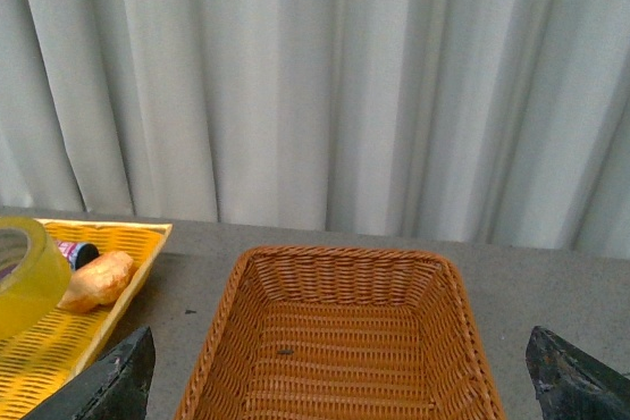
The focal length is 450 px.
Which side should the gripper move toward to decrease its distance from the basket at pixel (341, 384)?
right
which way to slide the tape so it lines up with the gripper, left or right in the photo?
right
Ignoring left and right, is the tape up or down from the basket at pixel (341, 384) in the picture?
up
